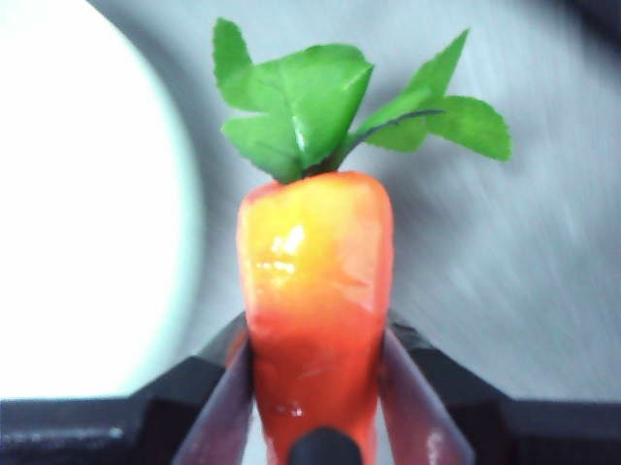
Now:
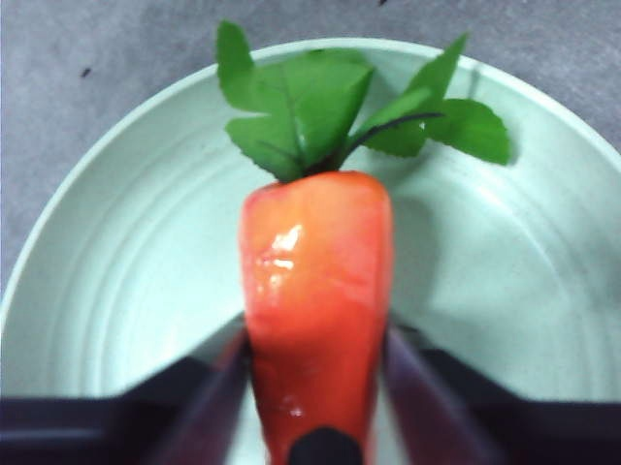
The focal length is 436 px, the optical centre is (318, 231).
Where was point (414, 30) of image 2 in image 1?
out of view
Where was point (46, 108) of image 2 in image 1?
out of view
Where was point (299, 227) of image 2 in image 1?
moved
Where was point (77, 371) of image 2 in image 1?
out of view
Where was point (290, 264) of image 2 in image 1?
moved
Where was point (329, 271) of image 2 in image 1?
moved
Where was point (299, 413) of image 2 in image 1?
moved
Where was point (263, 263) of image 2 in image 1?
moved
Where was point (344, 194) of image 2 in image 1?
moved
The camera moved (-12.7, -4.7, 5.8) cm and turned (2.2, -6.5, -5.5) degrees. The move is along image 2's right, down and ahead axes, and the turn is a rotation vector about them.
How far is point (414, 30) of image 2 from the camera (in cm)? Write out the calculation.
In image 1: out of view, so can't triangulate
Depth ~ 15.6 cm
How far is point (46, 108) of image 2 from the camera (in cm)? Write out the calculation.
In image 1: out of view, so can't triangulate
Depth ~ 17.5 cm
